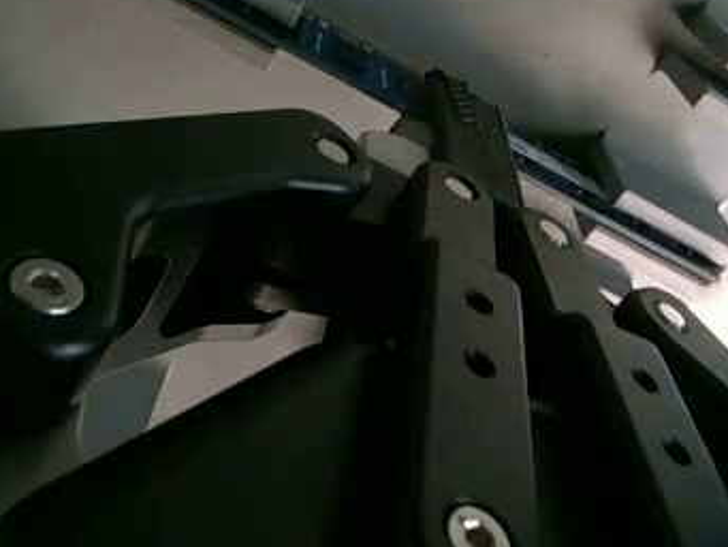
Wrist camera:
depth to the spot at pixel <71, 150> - 94 mm.
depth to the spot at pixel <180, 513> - 67 mm.
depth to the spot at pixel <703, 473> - 86 mm.
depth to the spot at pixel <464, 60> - 182 mm.
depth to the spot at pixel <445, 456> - 74 mm.
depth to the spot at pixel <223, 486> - 71 mm.
